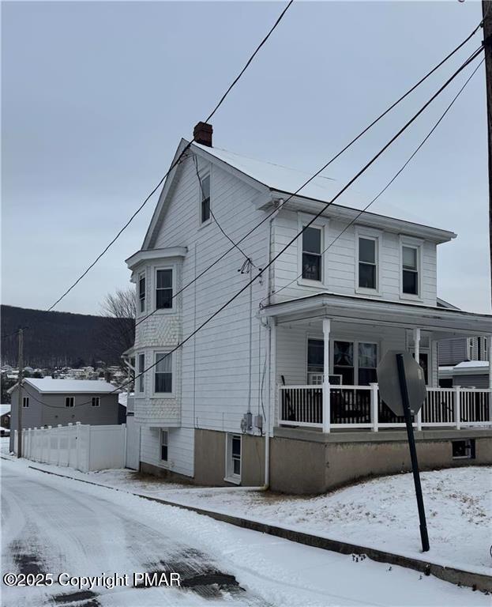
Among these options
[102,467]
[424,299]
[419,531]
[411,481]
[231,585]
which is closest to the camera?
[231,585]

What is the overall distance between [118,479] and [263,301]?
9.12 metres

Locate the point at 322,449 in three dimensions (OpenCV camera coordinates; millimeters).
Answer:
(1601, 3044, 13219)

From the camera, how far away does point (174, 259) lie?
21.0 m

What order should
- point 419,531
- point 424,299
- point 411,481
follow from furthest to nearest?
1. point 424,299
2. point 411,481
3. point 419,531

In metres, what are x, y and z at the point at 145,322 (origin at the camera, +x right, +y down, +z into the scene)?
(-3.38, 0.63, 21.33)

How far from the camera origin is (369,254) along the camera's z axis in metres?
17.8

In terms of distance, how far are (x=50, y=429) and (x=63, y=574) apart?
25019mm

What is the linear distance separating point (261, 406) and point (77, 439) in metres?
12.6

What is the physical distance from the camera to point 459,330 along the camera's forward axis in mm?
16703

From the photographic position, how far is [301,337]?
16.3 meters

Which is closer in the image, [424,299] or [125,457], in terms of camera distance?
[424,299]

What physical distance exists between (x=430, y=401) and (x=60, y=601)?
11436 mm

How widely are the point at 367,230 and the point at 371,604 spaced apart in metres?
12.7

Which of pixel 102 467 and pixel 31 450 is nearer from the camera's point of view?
pixel 102 467

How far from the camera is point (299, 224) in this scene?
16.4 metres

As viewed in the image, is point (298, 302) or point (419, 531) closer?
point (419, 531)

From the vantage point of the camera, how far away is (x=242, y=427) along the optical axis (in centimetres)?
1650

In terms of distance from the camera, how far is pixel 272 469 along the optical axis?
49.5ft

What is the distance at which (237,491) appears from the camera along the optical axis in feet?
48.8

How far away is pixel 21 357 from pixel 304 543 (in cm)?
3383

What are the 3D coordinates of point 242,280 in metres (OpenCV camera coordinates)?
(-0.11, -0.64, 17.33)

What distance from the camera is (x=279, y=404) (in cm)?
1541
